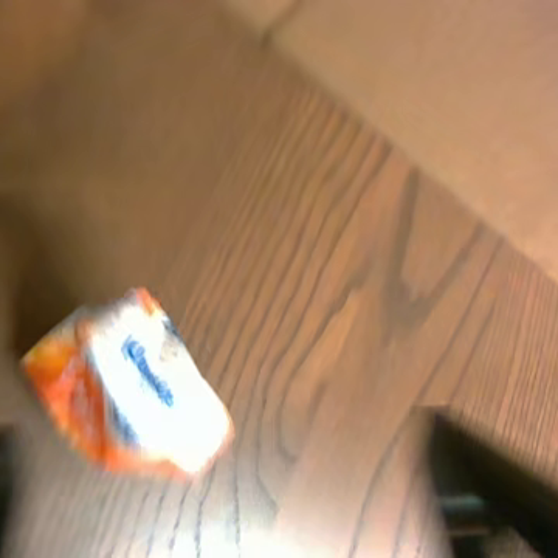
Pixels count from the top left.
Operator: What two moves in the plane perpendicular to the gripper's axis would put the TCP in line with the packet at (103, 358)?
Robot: 0.035 metres left, then 0.025 metres down.
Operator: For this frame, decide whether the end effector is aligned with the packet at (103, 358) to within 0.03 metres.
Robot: No.
